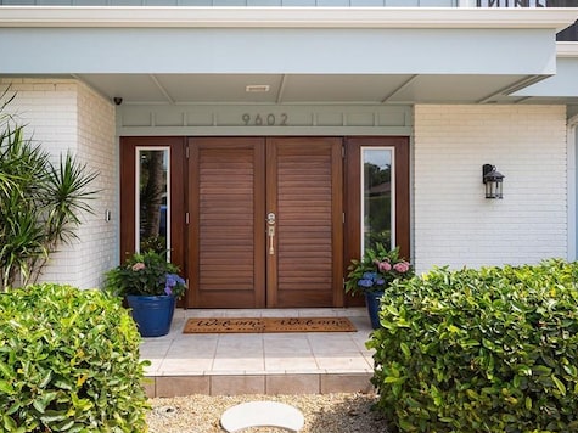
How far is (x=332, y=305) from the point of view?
5750 millimetres

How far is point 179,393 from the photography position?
3610 millimetres

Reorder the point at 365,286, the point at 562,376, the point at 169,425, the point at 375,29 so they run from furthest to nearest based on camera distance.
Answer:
the point at 365,286, the point at 375,29, the point at 169,425, the point at 562,376

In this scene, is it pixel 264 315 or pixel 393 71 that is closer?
pixel 393 71

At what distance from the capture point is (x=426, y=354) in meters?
2.58

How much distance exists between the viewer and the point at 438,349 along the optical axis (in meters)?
2.55

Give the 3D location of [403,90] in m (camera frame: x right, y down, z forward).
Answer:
(1.15, -1.27, 4.94)

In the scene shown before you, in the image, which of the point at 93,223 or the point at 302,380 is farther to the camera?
the point at 93,223

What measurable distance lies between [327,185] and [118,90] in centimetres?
254

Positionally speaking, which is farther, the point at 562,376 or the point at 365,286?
the point at 365,286

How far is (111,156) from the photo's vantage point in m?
5.40

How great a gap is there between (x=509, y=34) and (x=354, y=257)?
2787mm

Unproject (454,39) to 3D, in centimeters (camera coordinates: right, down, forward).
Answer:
(139, -150, 416)

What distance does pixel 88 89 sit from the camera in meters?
4.59

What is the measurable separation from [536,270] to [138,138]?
4.28 meters

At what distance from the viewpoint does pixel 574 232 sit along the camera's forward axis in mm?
5794

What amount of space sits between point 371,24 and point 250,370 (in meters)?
2.96

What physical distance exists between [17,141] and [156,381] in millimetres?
2250

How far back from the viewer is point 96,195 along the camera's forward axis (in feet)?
16.2

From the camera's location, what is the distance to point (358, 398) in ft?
11.7

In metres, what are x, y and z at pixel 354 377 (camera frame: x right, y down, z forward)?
(0.49, 1.21, 3.70)

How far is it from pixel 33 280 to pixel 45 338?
2560 mm

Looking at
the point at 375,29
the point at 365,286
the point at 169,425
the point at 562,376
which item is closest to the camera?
the point at 562,376
